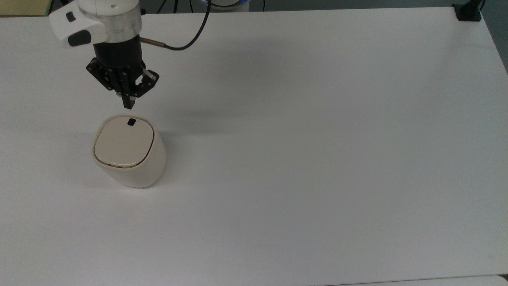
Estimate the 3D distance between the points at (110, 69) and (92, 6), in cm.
13.8
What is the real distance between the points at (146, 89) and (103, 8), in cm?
17.6
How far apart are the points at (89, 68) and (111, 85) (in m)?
0.046
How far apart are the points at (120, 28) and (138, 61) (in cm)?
8.5
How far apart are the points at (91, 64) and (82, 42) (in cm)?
12.1
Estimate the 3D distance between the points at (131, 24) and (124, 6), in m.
0.031
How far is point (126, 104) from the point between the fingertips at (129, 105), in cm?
1.6
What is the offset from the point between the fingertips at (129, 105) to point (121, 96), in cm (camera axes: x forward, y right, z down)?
-2.5, -0.7, -1.3
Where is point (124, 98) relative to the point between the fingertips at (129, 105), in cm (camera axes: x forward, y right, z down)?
-2.8, 0.1, -0.9
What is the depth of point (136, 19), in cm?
53.2
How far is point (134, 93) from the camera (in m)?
0.654
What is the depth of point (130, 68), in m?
0.607
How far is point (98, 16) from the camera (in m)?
0.495
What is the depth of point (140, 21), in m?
0.547
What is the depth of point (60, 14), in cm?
51.1
